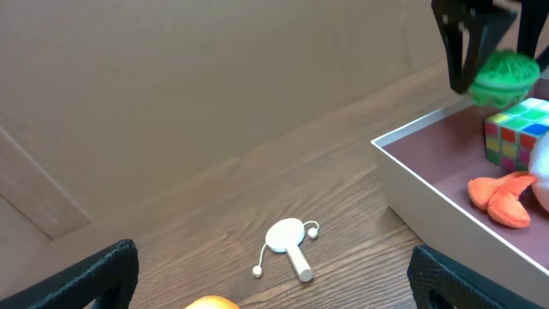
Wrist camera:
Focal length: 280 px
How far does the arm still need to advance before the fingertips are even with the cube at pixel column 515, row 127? 18.8 cm
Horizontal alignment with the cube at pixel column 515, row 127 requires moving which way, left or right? right
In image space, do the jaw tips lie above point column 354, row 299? yes
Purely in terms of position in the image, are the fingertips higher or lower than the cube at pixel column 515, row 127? lower
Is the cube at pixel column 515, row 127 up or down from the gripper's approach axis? down
